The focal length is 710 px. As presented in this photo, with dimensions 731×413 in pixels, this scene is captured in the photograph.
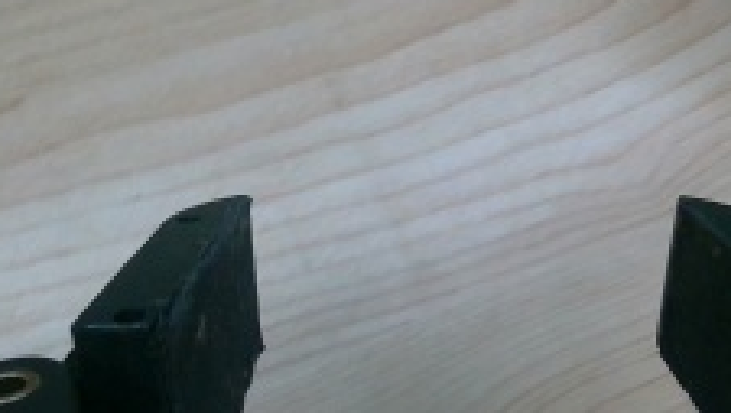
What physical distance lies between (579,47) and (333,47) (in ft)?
0.21

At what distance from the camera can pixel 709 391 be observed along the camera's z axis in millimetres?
91

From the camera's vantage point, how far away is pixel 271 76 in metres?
0.17

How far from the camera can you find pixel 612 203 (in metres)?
0.16

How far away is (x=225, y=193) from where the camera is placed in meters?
0.16

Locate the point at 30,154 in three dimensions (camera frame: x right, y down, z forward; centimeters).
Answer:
(-7.4, -1.1, 16.2)

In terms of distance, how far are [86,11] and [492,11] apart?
102mm

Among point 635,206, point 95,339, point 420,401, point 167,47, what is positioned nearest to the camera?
point 95,339

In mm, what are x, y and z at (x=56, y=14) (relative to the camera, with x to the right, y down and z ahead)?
(-76, -47, 184)

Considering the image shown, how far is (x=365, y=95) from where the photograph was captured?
17.2 cm

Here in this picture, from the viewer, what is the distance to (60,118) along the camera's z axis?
16.7 cm

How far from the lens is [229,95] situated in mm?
171

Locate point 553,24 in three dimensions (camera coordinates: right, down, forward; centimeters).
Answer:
(4.9, -4.7, 18.5)

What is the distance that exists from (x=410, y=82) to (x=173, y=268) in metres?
0.10

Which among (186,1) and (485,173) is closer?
(485,173)

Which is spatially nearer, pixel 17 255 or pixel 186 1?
pixel 17 255

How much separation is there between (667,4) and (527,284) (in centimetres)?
9.5

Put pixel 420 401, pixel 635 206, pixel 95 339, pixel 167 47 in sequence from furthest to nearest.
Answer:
pixel 167 47 → pixel 635 206 → pixel 420 401 → pixel 95 339

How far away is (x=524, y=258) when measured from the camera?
0.15 m

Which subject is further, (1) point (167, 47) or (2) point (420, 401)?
(1) point (167, 47)

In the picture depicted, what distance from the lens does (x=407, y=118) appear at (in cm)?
16.9

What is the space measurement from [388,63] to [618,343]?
8.6cm

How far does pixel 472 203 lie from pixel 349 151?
3.1 centimetres
